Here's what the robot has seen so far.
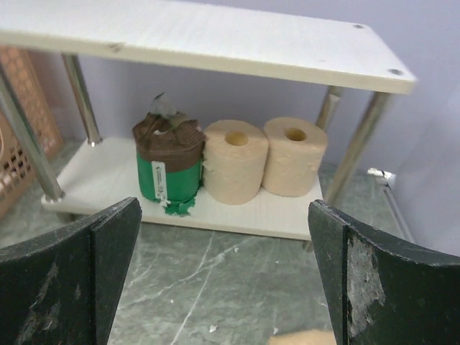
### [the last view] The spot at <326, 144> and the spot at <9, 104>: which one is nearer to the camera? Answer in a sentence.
The nearer one is the spot at <9, 104>.

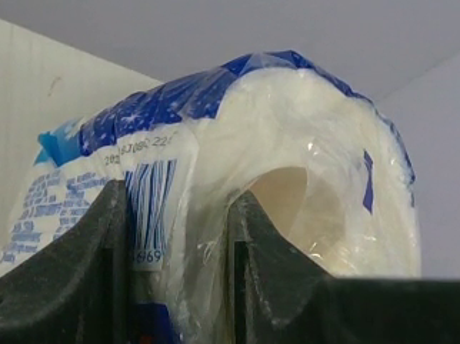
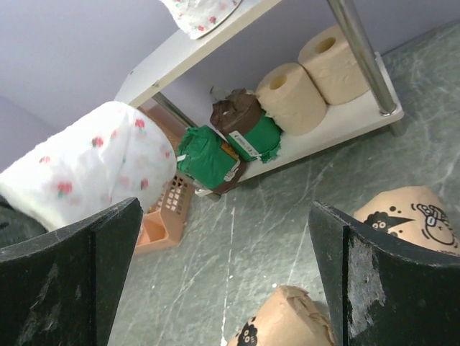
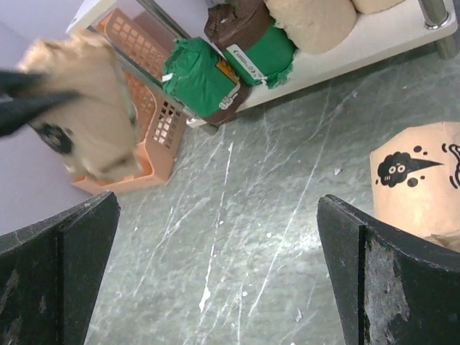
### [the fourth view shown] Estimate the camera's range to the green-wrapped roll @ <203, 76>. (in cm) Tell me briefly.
Looks like 56.2cm.

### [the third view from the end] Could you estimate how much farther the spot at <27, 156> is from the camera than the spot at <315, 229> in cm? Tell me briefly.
9.3cm more distance.

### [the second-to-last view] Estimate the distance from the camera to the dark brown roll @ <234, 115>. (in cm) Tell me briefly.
Roughly 58.0cm.

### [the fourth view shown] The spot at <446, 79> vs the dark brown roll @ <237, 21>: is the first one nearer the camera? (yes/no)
yes

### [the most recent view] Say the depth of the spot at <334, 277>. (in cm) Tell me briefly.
Around 13.1cm.

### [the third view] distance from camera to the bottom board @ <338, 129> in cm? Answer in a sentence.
I'd say 54.4cm.

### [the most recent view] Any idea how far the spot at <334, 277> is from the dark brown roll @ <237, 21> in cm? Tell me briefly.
Just about 48.4cm.

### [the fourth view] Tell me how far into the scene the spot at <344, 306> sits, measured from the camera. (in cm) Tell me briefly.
About 12.0cm.

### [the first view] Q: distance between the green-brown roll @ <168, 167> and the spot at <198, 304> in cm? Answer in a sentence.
The distance is about 22.0cm.

